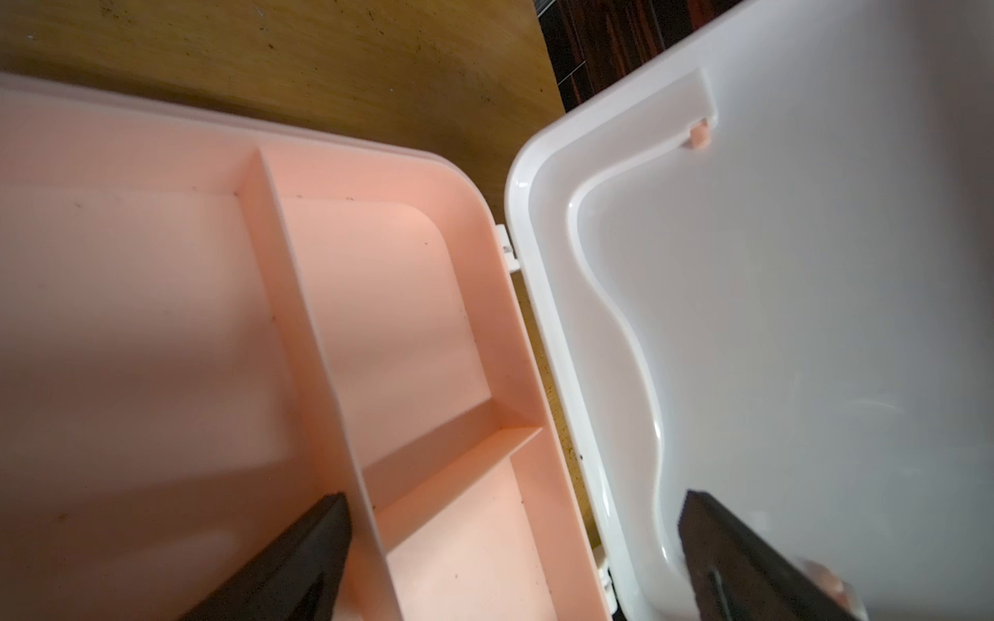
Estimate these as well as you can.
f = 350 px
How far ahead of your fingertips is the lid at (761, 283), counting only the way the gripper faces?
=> 6.7 centimeters
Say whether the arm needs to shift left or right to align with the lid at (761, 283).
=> right
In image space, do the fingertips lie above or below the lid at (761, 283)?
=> below
